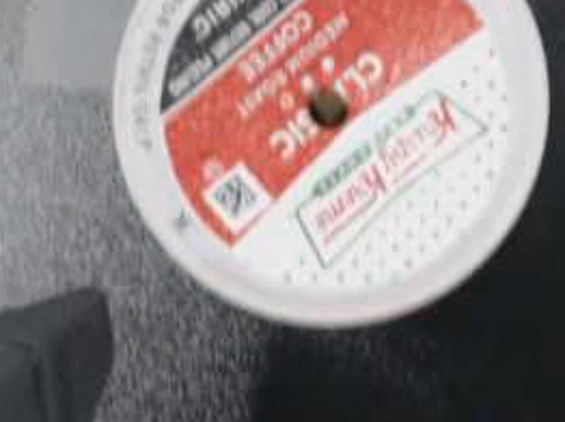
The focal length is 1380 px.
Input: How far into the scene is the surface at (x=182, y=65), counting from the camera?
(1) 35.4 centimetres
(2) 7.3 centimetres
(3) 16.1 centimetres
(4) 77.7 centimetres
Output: (3) 16.1 centimetres
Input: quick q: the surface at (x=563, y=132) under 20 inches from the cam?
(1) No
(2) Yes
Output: (2) Yes
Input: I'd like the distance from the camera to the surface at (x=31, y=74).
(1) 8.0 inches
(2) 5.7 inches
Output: (1) 8.0 inches
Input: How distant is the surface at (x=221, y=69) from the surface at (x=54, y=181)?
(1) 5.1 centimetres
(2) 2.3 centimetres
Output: (1) 5.1 centimetres
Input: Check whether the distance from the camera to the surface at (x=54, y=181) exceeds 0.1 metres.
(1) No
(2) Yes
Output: (2) Yes
